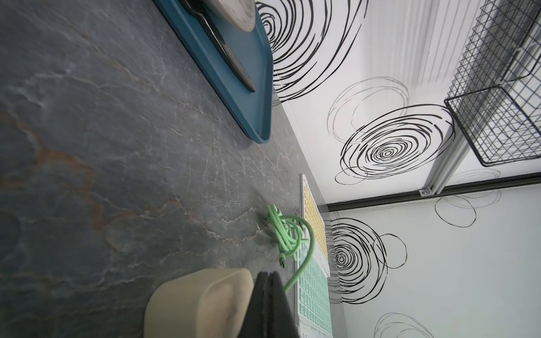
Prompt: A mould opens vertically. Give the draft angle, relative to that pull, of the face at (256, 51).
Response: 86°

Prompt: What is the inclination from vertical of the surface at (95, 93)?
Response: 90°

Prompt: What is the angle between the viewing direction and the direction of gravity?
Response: 70°

